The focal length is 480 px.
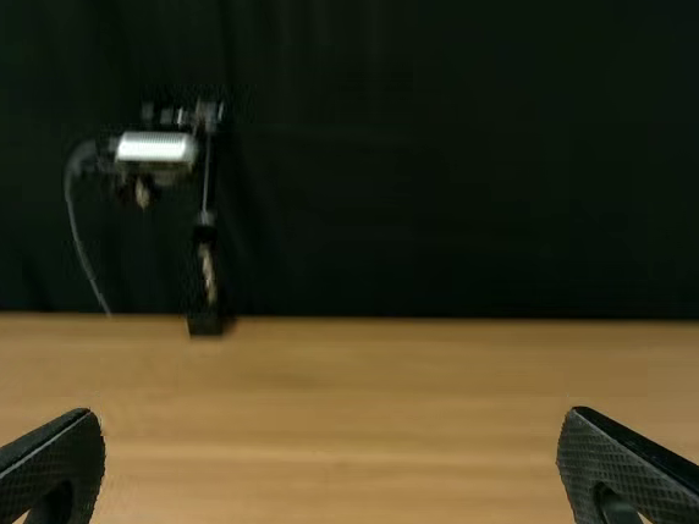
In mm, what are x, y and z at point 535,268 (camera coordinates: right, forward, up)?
(277, 720, -9)

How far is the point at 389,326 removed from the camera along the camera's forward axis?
2.143 ft

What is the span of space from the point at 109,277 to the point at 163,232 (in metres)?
0.139

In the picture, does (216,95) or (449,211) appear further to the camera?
(449,211)

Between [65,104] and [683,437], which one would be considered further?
[65,104]

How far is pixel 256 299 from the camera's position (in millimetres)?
783

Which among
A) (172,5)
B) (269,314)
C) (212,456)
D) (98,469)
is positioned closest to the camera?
(98,469)

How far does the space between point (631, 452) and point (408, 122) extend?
60.4 centimetres

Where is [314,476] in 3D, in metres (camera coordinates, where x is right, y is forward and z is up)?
(-0.033, 0.442, -0.202)

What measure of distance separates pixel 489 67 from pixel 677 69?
0.223m

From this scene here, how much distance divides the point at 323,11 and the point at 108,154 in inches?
12.27

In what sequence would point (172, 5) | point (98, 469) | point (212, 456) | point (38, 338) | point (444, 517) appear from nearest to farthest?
1. point (98, 469)
2. point (444, 517)
3. point (212, 456)
4. point (172, 5)
5. point (38, 338)

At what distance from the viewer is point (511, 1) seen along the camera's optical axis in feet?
1.856

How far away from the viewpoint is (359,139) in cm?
65.2

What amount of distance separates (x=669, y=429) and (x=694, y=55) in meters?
0.435

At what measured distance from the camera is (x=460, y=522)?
0.402 metres

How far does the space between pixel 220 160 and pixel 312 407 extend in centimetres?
37.5

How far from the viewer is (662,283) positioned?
2.357ft

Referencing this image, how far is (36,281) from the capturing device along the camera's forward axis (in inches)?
30.80

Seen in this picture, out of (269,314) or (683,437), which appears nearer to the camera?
(683,437)

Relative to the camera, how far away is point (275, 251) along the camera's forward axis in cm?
73.9

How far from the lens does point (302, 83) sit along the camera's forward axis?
0.624 meters

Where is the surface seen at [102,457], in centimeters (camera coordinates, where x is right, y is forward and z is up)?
(-5.1, 9.5, -4.1)
